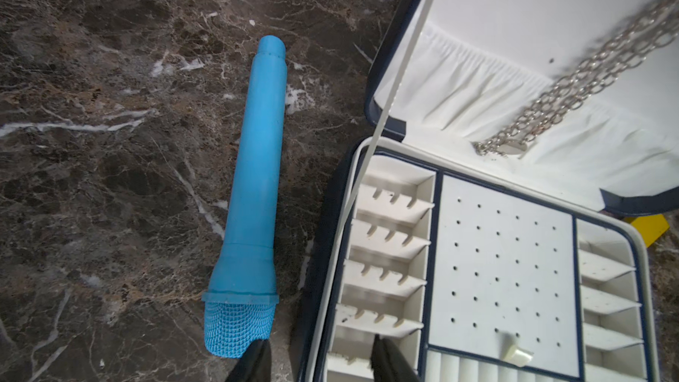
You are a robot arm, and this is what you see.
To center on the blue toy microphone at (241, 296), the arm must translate left.
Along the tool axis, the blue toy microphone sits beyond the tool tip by five centimetres.
